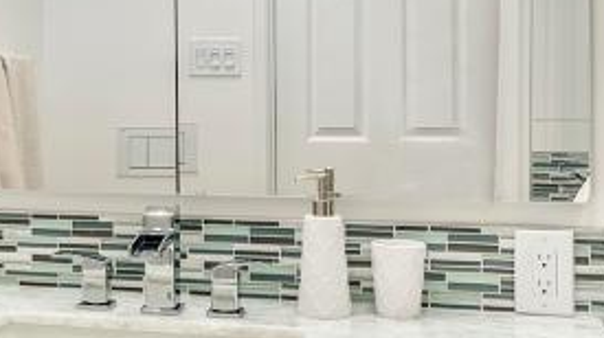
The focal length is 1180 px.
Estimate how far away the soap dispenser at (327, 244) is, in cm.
188.3
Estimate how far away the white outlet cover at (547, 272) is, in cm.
186.5
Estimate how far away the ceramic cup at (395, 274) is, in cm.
186.8
